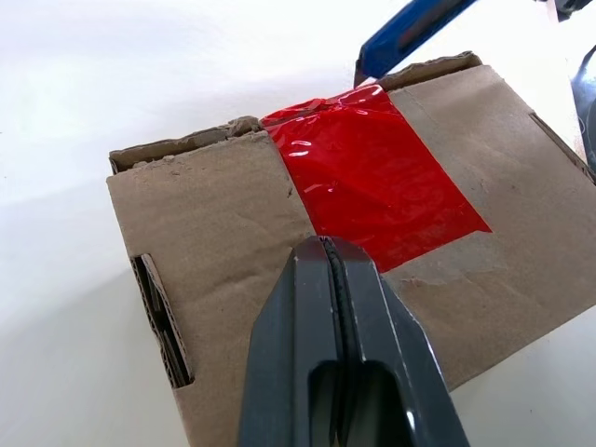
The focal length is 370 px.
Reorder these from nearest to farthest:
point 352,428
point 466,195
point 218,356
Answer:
point 352,428 → point 218,356 → point 466,195

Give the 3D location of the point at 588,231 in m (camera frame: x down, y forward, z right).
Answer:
(0.002, 0.118, 0.095)

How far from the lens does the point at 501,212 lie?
4.70 inches

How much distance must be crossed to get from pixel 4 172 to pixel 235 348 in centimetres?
15.1

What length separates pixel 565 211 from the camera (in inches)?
4.77

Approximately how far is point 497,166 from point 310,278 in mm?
96

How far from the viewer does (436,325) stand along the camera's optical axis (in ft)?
0.325

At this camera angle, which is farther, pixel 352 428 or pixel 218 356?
pixel 218 356

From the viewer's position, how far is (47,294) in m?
0.142

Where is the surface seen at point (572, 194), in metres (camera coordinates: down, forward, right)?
(-0.011, 0.125, 0.095)

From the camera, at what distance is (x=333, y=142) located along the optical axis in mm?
126

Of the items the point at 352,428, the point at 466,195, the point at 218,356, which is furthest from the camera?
the point at 466,195

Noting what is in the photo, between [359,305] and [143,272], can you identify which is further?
[143,272]

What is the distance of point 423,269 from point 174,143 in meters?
0.089

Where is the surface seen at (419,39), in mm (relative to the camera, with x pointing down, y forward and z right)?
(-62, 120, 40)

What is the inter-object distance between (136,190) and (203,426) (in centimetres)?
6.9

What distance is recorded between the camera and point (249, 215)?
0.109 meters

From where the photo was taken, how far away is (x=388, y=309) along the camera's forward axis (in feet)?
0.218

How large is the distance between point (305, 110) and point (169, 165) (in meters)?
0.052

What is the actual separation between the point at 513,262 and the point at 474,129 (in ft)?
0.174

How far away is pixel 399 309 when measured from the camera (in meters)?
0.068

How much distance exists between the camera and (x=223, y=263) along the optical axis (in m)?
0.102

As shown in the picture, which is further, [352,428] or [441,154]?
[441,154]
